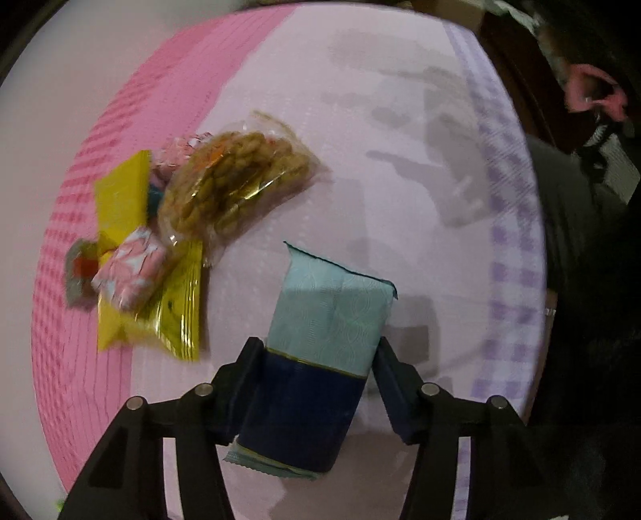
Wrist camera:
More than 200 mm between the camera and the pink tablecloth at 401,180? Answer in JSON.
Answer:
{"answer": false}
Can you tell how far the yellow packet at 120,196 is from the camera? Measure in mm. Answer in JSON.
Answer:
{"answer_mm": 136}
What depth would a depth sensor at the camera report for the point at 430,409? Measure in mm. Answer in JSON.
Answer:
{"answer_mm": 65}
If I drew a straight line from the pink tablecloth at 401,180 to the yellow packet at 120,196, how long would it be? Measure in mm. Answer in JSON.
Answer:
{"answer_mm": 214}
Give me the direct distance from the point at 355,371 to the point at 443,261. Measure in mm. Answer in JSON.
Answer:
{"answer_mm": 103}
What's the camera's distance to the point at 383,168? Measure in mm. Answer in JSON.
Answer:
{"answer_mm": 170}
